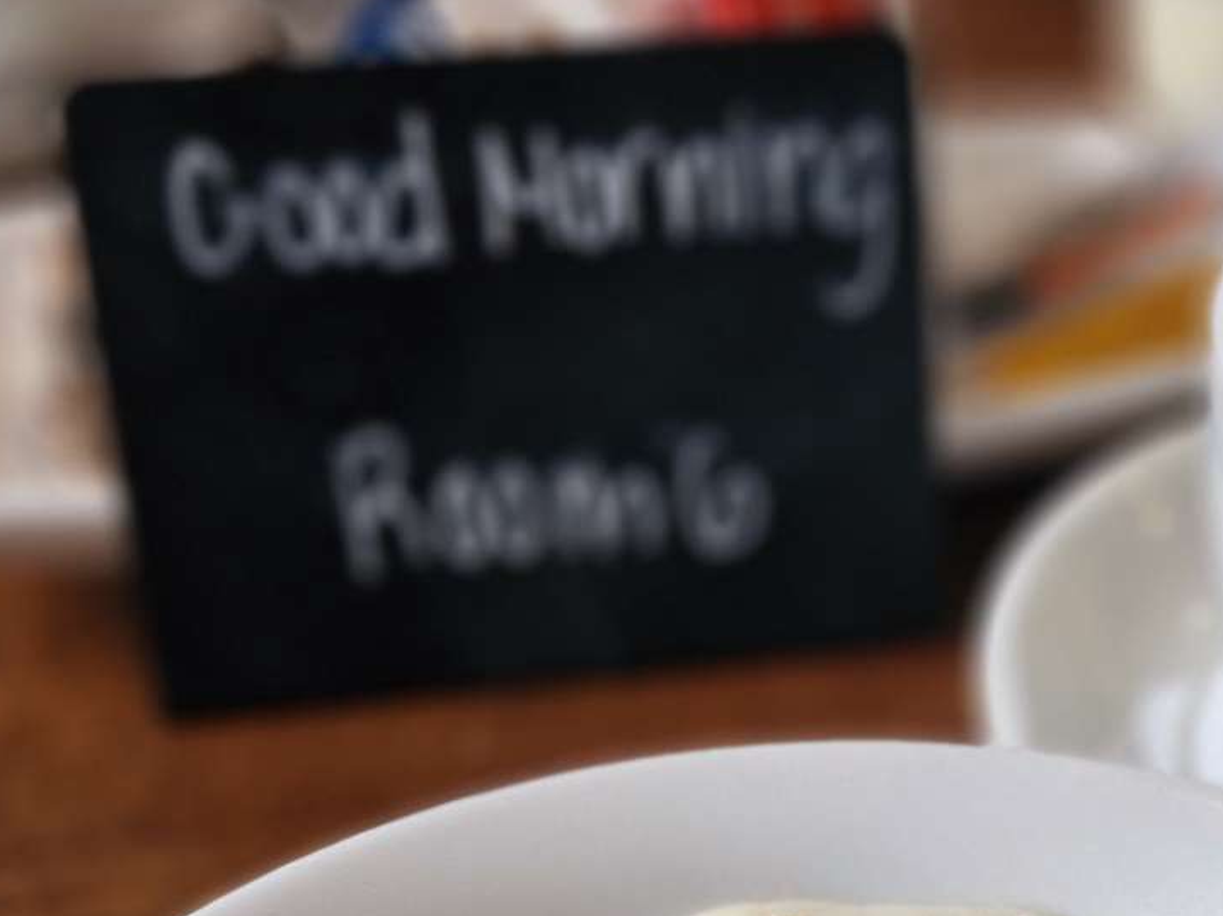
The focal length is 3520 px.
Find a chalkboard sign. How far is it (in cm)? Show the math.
Location: (516, 363)
Opposite edges: (109, 372), (924, 337)
Apparent size = √((924 - 109)² + (372 - 337)²) = 816 px
Physical size ≈ 10.4 cm
Depth = focal length · physical size / apparent size = 3520 · 10.4 / 816 = 44.9 cm
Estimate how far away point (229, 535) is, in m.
0.450
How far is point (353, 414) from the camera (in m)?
0.448
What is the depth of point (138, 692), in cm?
46.7
